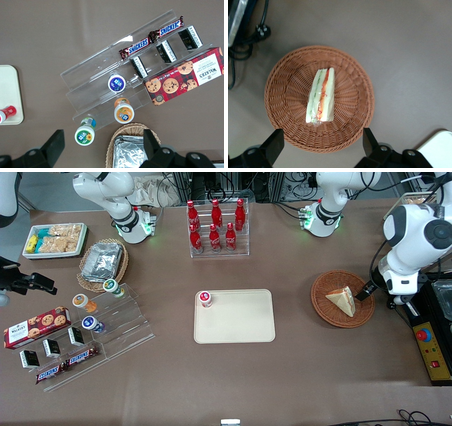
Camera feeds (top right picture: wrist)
### I'd like the distance from the camera to the round brown basket located at (x=287, y=84).
I'd estimate 39.9 cm.

### Depth reading at the sandwich located at (x=321, y=95)?
It's 31.2 cm away.

### Checking: how far is the surface at (x=422, y=133) from my camera right now?
Looks like 41.9 cm.

### What's the distance to the surface at (x=358, y=40) from the camera position?
38.1 cm or so.

### What distance separates the sandwich located at (x=321, y=95) from the round brown basket located at (x=287, y=84)?
roughly 14.3 cm

### please estimate depth for the surface at (x=442, y=104)
40.1 cm, roughly.

### Distance from camera: which is greater, the surface at (x=437, y=40) or the surface at (x=326, y=117)?
The surface at (x=437, y=40) is deeper.

### From this vantage point, how far off is the surface at (x=239, y=43)?
Roughly 37.5 cm from the viewpoint.

